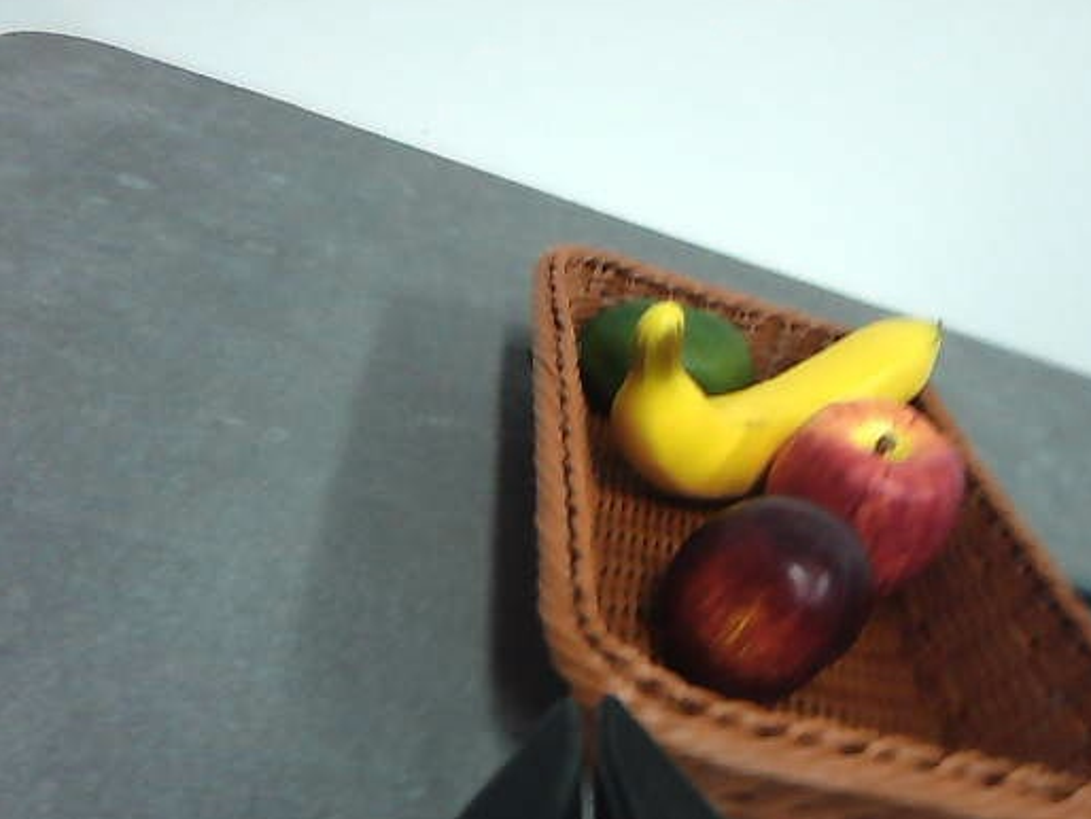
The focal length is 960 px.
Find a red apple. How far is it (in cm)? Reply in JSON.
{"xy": [877, 484], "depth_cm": 34.2}
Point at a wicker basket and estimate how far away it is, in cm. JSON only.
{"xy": [954, 779], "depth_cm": 25.3}
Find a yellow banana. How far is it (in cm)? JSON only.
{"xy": [741, 421], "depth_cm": 37.7}
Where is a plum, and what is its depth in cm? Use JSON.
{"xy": [758, 593], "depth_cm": 28.8}
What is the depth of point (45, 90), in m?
0.536
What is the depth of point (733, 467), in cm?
37.7
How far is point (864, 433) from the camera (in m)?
0.360
